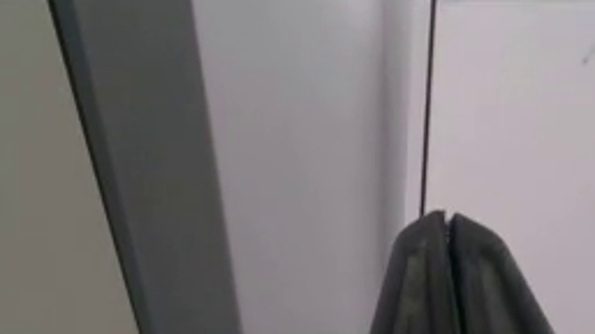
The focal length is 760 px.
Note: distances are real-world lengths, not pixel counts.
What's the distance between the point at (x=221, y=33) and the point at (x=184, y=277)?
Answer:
21.5 centimetres
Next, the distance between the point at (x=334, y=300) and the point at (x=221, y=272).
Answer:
14.4 centimetres
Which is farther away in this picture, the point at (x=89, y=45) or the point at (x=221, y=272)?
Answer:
the point at (x=221, y=272)
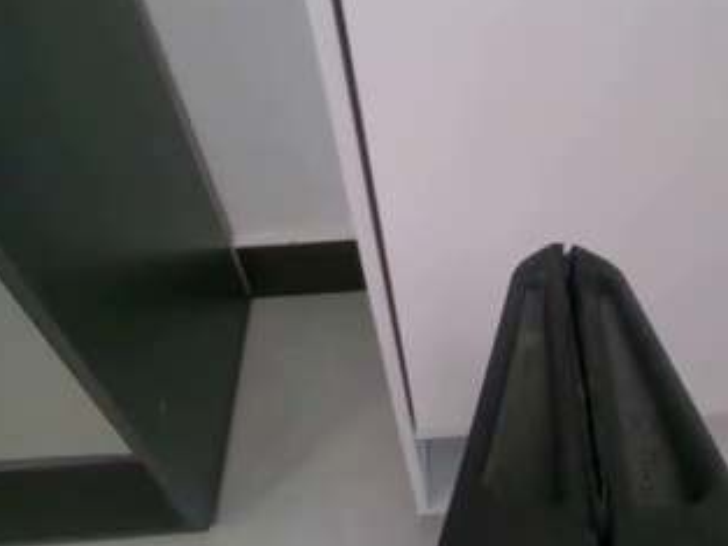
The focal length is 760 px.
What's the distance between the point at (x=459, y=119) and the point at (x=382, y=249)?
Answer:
8.7 centimetres
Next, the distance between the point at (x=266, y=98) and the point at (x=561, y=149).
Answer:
33.0 centimetres
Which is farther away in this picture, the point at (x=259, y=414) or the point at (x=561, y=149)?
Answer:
the point at (x=259, y=414)
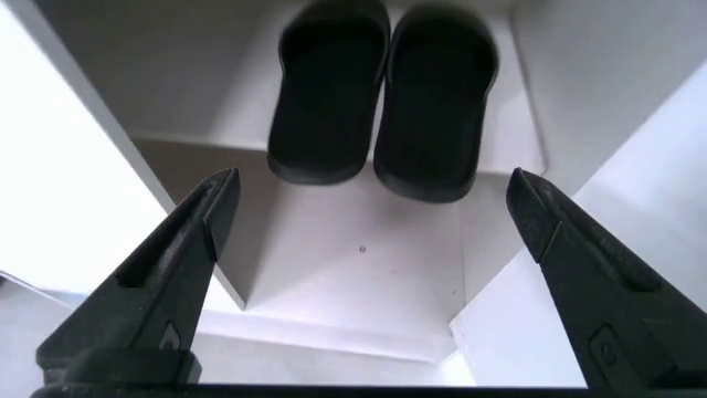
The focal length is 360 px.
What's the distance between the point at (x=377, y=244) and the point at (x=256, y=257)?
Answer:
14.8 centimetres
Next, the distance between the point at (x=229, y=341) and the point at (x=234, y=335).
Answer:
0.8 centimetres
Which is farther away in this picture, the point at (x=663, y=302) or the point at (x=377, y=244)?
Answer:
the point at (x=377, y=244)
